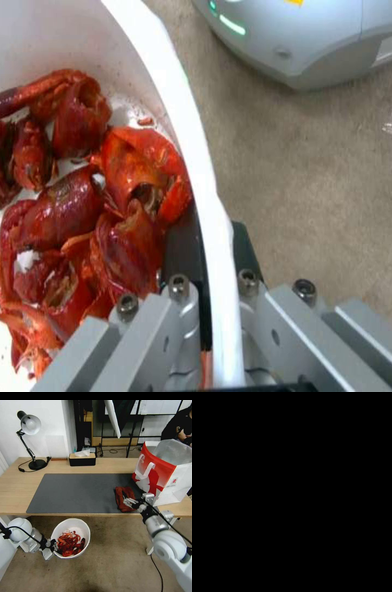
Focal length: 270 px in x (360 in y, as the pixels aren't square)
viewer distance to the spot at pixel [200, 85]	0.73 m
the spot at pixel [204, 68] depth	0.73 m
the spot at pixel [369, 24] depth value	0.42 m
the spot at pixel [283, 174] distance from viewpoint	0.66 m
Distance (the spot at pixel [204, 68], the spot at pixel [369, 24])	0.40 m
more distant: the spot at pixel [342, 98] or the spot at pixel [358, 27]	the spot at pixel [342, 98]
